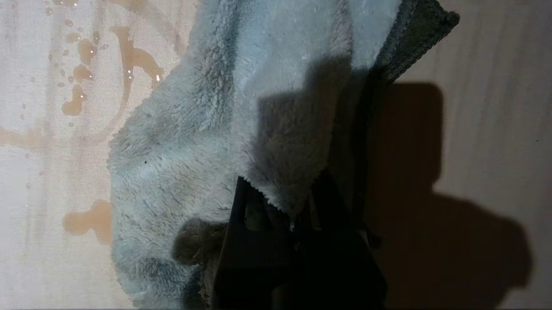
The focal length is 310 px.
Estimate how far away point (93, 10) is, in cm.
14.6
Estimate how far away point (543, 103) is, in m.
0.137
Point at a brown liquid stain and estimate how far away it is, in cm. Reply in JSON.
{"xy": [71, 108], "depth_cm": 15.2}
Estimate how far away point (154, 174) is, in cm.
13.1
